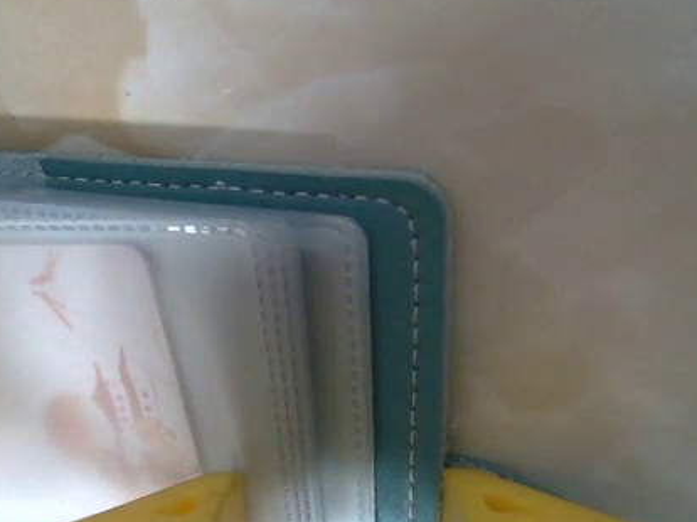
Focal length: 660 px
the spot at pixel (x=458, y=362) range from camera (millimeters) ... 86
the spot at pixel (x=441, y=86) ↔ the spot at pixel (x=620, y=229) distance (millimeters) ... 25
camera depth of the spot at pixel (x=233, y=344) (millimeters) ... 83
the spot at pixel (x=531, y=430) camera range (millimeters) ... 87
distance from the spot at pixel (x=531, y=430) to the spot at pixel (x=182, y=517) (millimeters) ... 45
